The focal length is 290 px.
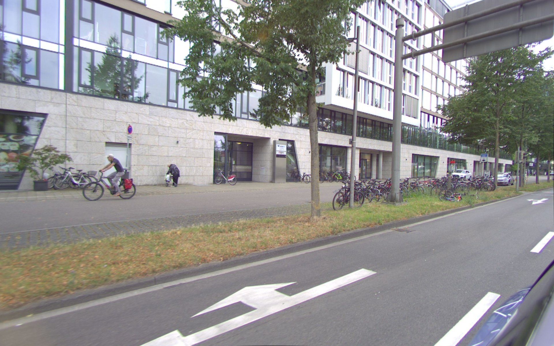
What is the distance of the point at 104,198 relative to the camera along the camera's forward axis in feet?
39.5

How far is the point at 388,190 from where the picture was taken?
1366 cm

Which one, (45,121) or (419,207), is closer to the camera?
(419,207)

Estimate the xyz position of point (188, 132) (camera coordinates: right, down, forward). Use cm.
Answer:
(-568, -240, 1918)

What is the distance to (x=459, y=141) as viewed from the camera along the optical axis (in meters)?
23.9

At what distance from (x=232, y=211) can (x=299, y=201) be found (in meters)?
4.29

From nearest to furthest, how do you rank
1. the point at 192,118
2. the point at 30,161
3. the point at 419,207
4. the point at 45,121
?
the point at 419,207 → the point at 30,161 → the point at 45,121 → the point at 192,118

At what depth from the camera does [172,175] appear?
57.3ft

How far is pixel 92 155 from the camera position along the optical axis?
15694mm

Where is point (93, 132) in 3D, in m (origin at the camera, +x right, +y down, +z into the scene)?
(-9.86, -1.97, 15.66)

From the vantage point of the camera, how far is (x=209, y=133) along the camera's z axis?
20204 millimetres

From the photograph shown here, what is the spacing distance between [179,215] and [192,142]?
1124cm

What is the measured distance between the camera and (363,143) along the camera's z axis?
32.6 metres

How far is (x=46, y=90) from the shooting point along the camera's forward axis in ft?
47.0

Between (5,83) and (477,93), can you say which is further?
(477,93)

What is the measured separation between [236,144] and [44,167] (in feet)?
55.7

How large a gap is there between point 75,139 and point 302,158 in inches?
677

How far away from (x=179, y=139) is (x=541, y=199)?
68.8 feet

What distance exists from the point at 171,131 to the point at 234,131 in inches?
186

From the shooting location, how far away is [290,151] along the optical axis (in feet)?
83.5

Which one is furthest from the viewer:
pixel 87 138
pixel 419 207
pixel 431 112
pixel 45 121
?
pixel 431 112

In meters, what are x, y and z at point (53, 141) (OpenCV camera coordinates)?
(-11.18, -1.37, 14.59)

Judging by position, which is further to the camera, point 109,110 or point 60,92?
point 109,110
